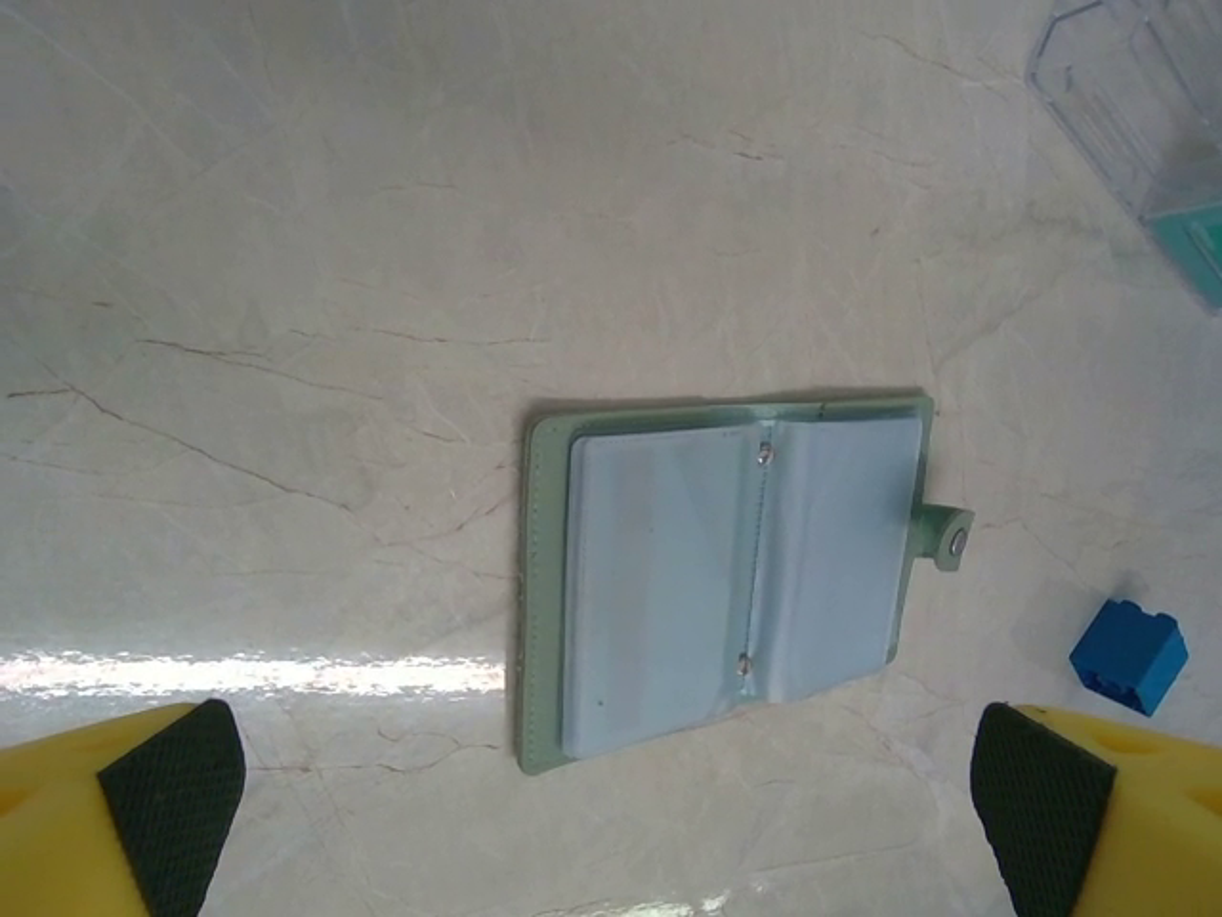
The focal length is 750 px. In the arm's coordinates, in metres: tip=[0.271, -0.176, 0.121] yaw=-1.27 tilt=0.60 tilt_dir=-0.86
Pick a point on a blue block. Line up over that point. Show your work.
Blue block: pixel (1131, 654)
Where the gripper would land: (371, 525)
Gap right in the picture ≈ 0.343 m
Gap up in the picture ≈ -0.118 m
Picture right, in the arm's axes = (cos(yaw), sin(yaw)) = (cos(-1.27), sin(-1.27)) = (0.296, -0.955)
Picture up, in the arm's axes = (-sin(yaw), cos(yaw)) = (0.955, 0.296)
Move = gap right × picture right + gap up × picture up = 0.343 × (0.296, -0.955) + (-0.118) × (0.955, 0.296) = (-0.011, -0.362) m
Target = tip + move = (0.271, -0.176) + (-0.011, -0.362) = (0.260, -0.538) m
Length of the move = √((-0.011)² + (-0.362)²) = 0.362 m
Lined up before the move (within 0.02 m)? 0.362 ≥ 0.02, so no
